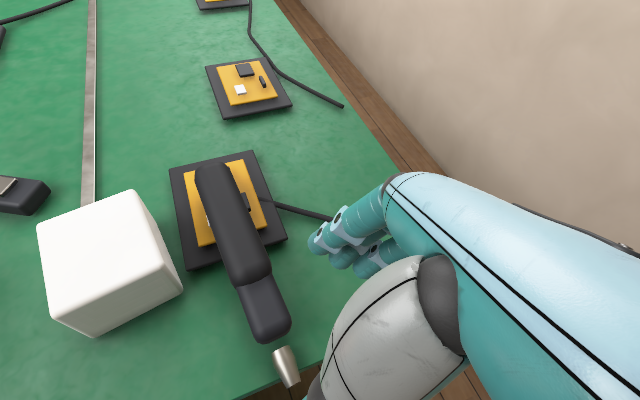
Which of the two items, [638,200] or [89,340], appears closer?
[89,340]

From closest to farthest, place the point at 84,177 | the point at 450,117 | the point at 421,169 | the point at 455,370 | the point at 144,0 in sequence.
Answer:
the point at 455,370, the point at 84,177, the point at 144,0, the point at 450,117, the point at 421,169

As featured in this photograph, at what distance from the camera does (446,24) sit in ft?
5.150

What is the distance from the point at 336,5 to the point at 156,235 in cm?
257.6

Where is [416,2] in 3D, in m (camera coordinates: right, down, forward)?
(0.524, -1.073, 1.719)

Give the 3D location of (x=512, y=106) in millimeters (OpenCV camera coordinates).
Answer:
(828, -402, 1360)

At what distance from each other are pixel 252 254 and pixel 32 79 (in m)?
1.048

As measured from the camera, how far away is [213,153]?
2.860ft

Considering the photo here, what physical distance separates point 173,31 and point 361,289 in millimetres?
1488

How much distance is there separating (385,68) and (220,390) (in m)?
2.118

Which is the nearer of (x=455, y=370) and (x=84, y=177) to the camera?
(x=455, y=370)

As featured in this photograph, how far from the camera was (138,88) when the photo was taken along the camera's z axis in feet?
3.373

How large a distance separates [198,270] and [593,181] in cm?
135.2

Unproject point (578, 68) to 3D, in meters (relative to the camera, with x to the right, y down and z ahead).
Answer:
(0.892, -0.454, 1.092)

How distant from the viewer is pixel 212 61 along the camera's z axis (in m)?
1.150

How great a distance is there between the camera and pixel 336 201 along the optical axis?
2.612ft

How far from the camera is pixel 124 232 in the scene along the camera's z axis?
0.563m

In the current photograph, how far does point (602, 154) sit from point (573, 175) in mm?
127

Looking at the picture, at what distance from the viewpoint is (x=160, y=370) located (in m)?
0.550

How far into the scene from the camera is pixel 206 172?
2.175 ft

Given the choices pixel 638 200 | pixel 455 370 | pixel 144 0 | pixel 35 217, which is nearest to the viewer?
pixel 455 370

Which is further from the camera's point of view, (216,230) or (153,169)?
(153,169)

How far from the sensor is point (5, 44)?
113.8cm
